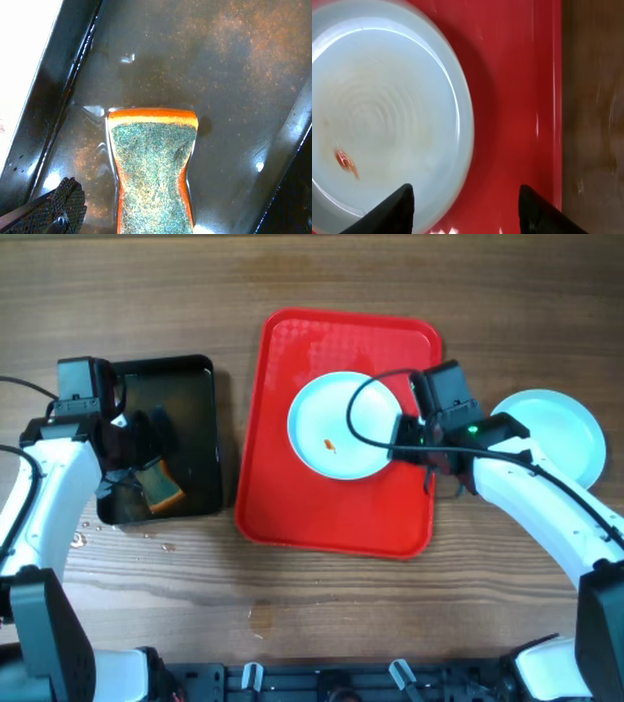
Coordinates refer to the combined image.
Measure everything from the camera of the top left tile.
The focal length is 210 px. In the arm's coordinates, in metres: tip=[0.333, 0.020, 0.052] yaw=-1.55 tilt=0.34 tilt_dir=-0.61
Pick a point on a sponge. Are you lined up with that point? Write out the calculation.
Sponge: at (151, 170)
Where the gripper would land: (174, 162)
Error right in the picture: about -0.014 m
Error up in the picture: about -0.005 m
Picture right, in the arm's axes = (cos(yaw), sin(yaw)) = (cos(-1.55), sin(-1.55)) = (0.021, -1.000)
Picture up, in the arm's axes = (-sin(yaw), cos(yaw)) = (1.000, 0.021)
Move = error right * picture right + error up * picture up = -0.014 * (0.021, -1.000) + (-0.005) * (1.000, 0.021) = (-0.005, 0.014) m
Target = tip + move = (0.333, 0.020) + (-0.005, 0.014) = (0.328, 0.034) m
Length of the move = sqrt((-0.005)^2 + 0.014^2) = 0.015 m
Lined up (within 0.02 m)? 0.015 < 0.02, so yes
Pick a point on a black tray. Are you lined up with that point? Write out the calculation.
Black tray: at (291, 97)
Where the gripper would land: (174, 162)
Error right in the picture: about 0.095 m
Error up in the picture: about 0.036 m
Picture right, in the arm's axes = (cos(yaw), sin(yaw)) = (cos(-1.55), sin(-1.55)) = (0.021, -1.000)
Picture up, in the arm's axes = (-sin(yaw), cos(yaw)) = (1.000, 0.021)
Move = error right * picture right + error up * picture up = 0.095 * (0.021, -1.000) + 0.036 * (1.000, 0.021) = (0.038, -0.094) m
Target = tip + move = (0.333, 0.020) + (0.038, -0.094) = (0.371, -0.074) m
Length of the move = sqrt(0.038^2 + (-0.094)^2) = 0.101 m
Lined up (within 0.02 m)? 0.101 >= 0.02, so no
